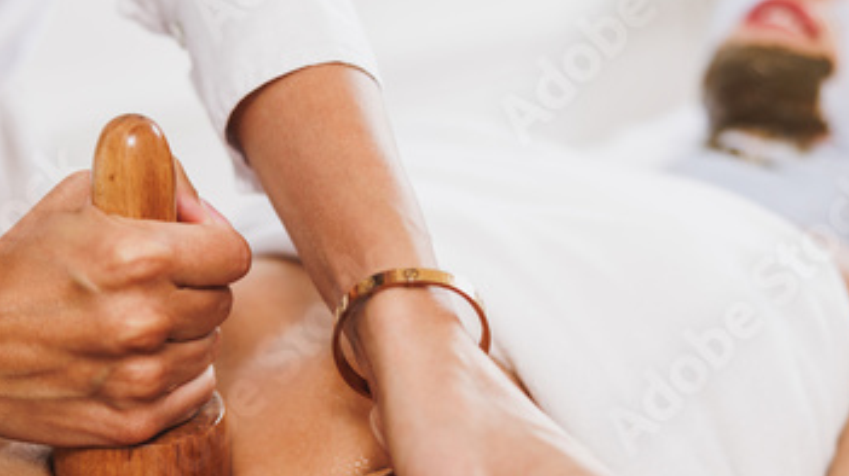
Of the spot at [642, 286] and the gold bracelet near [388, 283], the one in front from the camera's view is the gold bracelet near [388, 283].
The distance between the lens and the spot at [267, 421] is 767 millimeters.
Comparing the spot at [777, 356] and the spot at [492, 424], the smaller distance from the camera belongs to the spot at [492, 424].
